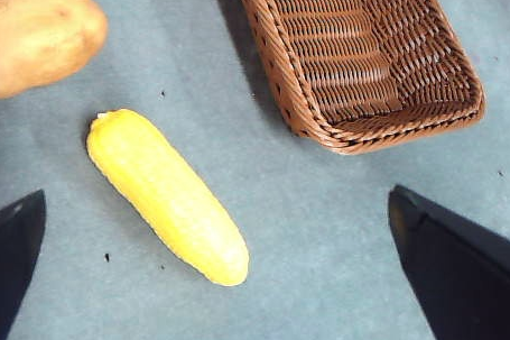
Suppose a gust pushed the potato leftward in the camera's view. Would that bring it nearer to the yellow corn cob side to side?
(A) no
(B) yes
(A)
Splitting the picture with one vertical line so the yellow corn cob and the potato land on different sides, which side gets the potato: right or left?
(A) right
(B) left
(B)
